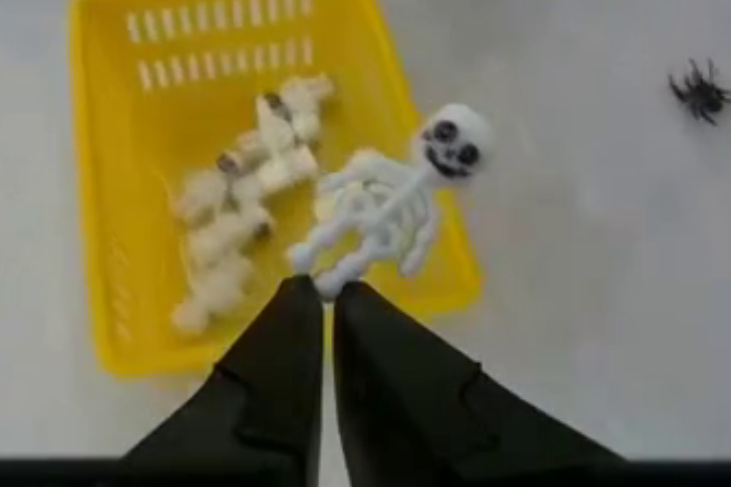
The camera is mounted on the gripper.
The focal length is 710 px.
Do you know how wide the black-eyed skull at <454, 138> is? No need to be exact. 10 millimeters
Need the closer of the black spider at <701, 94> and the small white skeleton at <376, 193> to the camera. the small white skeleton
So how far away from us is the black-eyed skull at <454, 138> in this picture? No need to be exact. 104 millimeters
